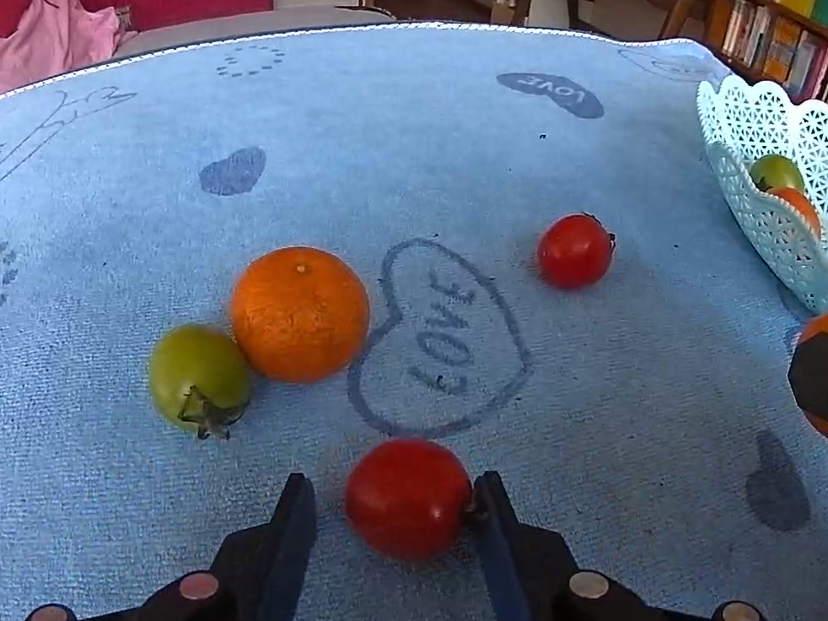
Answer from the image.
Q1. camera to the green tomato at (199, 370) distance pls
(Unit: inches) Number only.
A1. 4.9

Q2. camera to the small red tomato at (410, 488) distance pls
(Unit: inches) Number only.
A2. 4.3

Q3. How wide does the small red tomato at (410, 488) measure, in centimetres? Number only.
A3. 2.7

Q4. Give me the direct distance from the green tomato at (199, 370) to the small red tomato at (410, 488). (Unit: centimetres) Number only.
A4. 6.0

